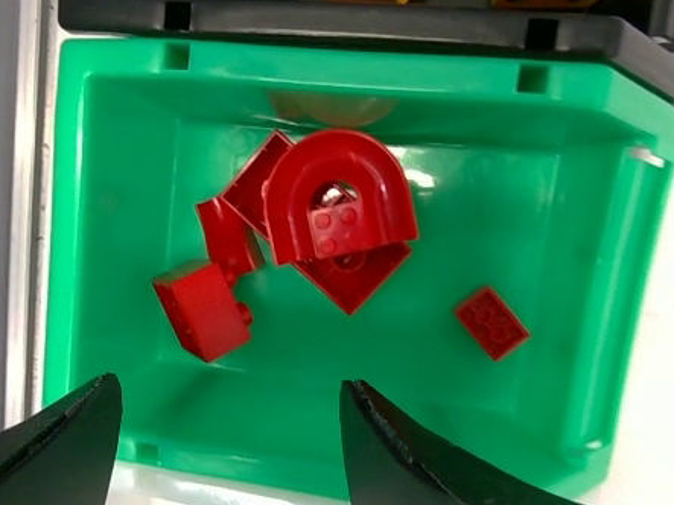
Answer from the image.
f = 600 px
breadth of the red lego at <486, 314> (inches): 0.6
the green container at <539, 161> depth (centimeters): 21.2
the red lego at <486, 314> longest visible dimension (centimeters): 2.4
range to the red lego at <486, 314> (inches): 8.5
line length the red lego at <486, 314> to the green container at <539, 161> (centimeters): 5.7
